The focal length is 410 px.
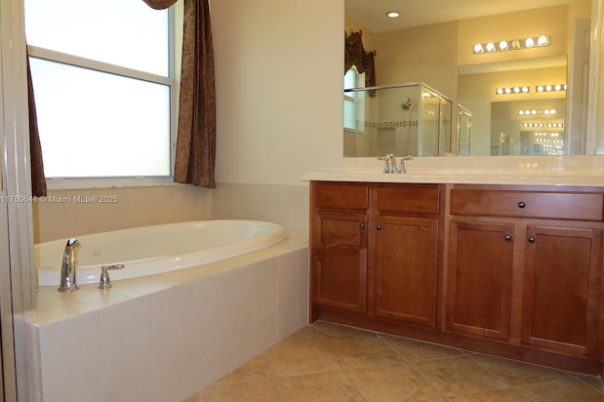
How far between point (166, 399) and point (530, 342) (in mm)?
1535

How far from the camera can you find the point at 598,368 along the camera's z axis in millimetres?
1767

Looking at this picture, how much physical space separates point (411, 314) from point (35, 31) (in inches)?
101

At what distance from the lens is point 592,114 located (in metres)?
2.02

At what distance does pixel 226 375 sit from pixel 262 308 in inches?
13.6

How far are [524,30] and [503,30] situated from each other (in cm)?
10

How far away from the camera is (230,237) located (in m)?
2.92

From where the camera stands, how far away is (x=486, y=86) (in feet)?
7.59

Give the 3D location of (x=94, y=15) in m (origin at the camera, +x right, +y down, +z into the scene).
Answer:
(-1.32, -1.19, 2.63)

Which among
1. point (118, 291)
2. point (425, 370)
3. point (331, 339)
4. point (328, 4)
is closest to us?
point (118, 291)

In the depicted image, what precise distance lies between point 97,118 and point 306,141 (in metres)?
1.40

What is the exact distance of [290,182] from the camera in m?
3.04

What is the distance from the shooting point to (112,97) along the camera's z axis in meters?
2.78

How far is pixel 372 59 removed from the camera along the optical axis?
266 centimetres

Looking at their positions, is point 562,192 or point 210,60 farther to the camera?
point 210,60

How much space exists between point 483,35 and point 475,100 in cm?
37

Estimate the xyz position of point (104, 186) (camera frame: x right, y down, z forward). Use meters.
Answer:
(-1.25, -0.09, 2.61)

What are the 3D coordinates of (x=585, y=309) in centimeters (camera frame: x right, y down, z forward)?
(117, 45, 168)

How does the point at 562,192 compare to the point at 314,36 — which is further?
the point at 314,36

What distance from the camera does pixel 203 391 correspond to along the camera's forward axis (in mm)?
1662

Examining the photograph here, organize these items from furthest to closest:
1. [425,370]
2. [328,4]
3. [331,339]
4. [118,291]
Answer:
[328,4]
[331,339]
[425,370]
[118,291]

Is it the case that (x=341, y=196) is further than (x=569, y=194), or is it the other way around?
(x=341, y=196)

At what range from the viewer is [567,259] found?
5.61 ft
